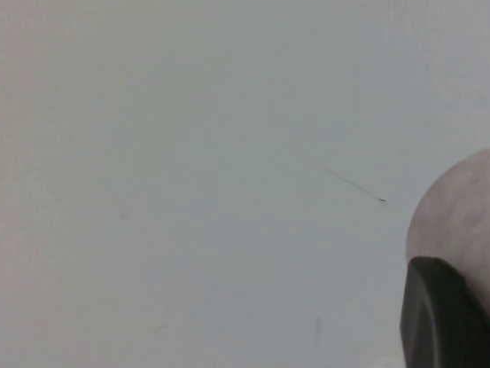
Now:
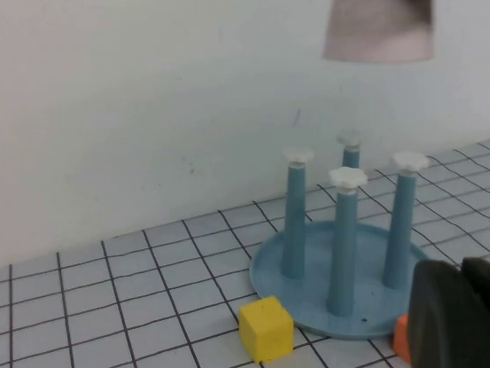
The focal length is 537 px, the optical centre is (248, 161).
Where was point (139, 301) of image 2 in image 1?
out of view
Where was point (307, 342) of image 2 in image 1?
out of view
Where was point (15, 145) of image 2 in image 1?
out of view
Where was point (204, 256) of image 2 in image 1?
out of view
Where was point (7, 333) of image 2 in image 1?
out of view
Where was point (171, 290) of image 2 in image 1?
out of view
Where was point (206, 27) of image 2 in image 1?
[206, 263]
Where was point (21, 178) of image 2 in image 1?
out of view
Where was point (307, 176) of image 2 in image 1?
out of view
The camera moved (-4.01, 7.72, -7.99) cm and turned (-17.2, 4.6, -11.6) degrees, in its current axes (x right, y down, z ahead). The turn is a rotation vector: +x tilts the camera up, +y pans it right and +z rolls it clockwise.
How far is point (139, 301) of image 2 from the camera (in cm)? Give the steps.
Same point in image 1: out of view, so can't triangulate
Depth ≈ 55.4 cm
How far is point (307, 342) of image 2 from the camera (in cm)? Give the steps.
Same point in image 1: out of view, so can't triangulate
Depth ≈ 47.3 cm
